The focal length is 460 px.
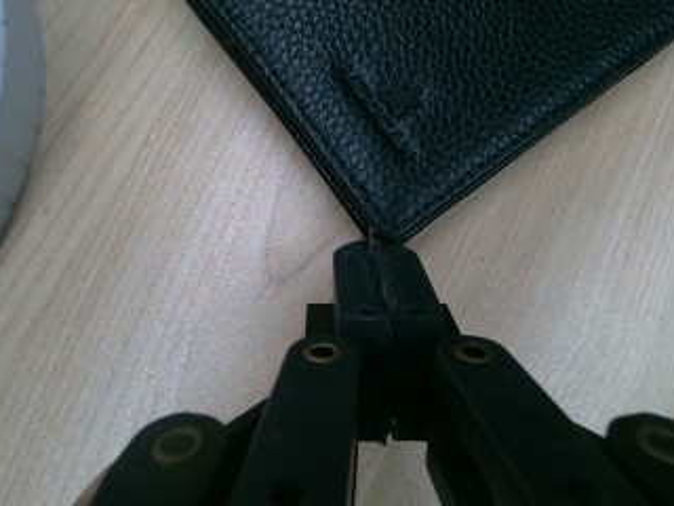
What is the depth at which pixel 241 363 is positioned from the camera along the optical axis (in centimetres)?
11.0

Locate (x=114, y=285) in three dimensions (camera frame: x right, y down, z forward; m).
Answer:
(-0.054, 0.008, 0.110)

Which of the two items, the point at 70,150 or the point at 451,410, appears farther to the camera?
the point at 70,150

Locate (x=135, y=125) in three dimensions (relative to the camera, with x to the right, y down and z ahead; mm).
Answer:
(-52, -33, 116)

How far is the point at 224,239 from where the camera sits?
4.49 inches

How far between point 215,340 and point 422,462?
0.058 metres

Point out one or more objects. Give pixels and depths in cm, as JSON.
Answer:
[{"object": "black leather wallet", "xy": [468, 85], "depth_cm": 11.4}]

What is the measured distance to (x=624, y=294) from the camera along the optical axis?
12.0 cm

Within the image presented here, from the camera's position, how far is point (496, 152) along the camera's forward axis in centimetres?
11.2

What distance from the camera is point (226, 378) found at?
4.31 inches

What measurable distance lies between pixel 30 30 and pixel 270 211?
75 mm

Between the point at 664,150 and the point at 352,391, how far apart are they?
0.384ft

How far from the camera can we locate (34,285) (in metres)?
0.108

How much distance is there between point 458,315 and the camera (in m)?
0.116

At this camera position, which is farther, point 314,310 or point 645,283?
point 645,283

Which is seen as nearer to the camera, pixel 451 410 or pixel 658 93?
pixel 451 410

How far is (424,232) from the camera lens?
4.66 inches
